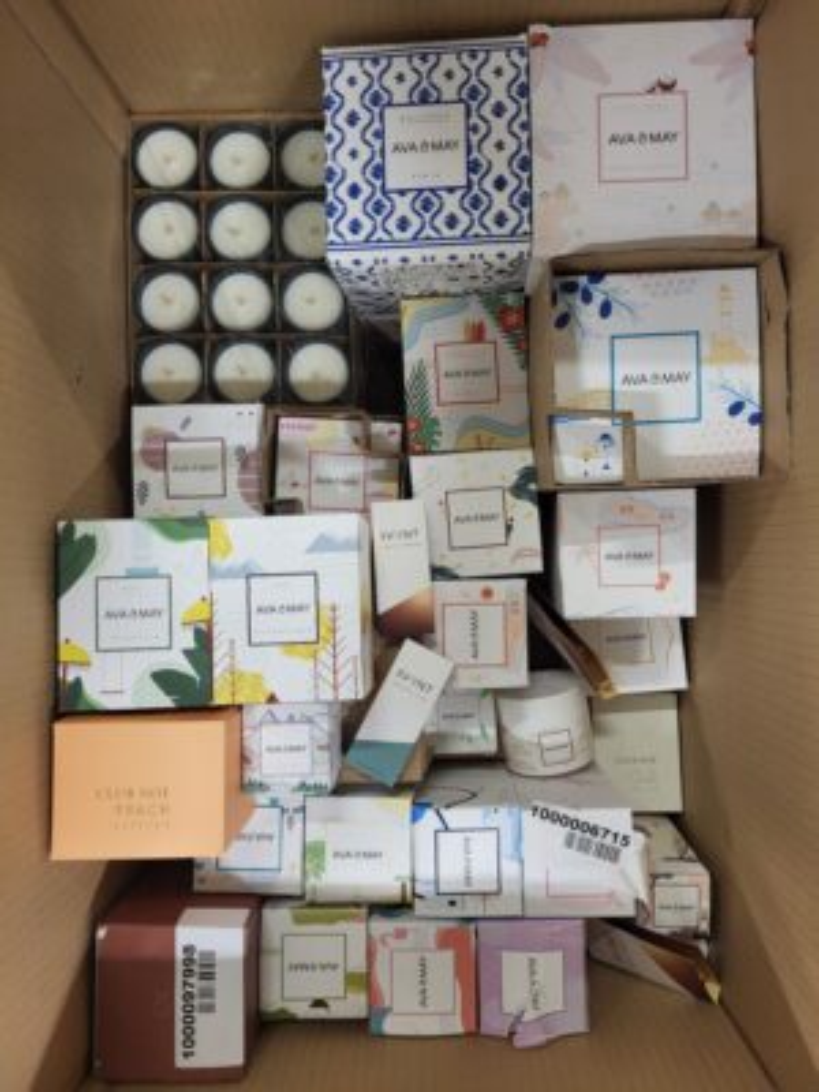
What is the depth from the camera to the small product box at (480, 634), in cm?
52.8
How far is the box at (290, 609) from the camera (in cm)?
48.8
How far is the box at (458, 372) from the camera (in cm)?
57.3
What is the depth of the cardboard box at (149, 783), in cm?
45.8
